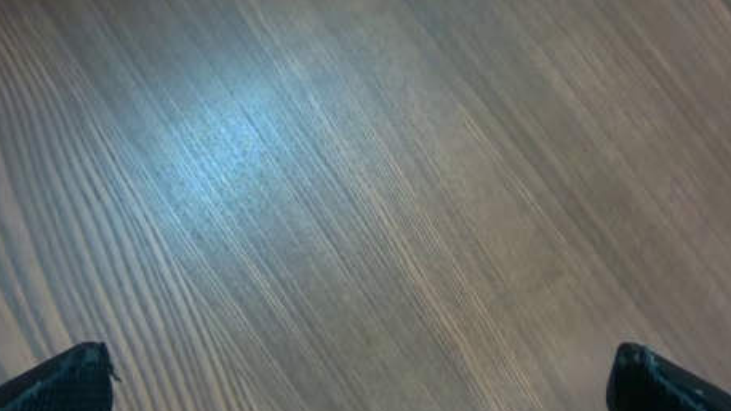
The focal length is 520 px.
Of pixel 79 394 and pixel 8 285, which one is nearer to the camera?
pixel 79 394

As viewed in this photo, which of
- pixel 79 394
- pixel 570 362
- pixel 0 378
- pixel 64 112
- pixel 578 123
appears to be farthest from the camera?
pixel 578 123

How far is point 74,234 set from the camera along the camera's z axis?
0.314 meters

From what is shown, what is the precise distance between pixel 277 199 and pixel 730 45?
0.411m

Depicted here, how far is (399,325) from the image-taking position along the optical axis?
34.0cm

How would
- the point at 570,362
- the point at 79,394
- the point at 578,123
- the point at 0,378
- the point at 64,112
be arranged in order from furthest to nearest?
1. the point at 578,123
2. the point at 570,362
3. the point at 64,112
4. the point at 0,378
5. the point at 79,394

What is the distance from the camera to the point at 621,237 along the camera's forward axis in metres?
0.384

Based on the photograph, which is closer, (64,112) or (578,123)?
(64,112)

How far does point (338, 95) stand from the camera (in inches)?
14.36

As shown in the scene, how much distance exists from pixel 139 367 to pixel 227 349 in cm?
5.1

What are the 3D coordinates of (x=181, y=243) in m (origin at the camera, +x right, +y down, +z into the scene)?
(-0.115, 0.024, 0.325)

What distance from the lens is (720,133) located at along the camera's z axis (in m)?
0.421

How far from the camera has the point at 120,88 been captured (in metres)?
0.337

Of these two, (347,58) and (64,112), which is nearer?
(64,112)

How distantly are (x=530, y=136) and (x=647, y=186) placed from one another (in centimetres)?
10.1

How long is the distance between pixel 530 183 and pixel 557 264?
2.40 inches

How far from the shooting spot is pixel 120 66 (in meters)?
0.340

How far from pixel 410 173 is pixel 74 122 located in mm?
222

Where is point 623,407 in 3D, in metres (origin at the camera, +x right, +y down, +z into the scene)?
(0.045, 0.036, 0.093)

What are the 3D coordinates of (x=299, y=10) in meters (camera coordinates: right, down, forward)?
(-0.048, -0.142, 0.373)

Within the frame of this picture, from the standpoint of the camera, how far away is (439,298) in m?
0.349

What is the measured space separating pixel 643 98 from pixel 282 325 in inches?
13.04

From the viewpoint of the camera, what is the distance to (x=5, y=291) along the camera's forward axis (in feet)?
0.988
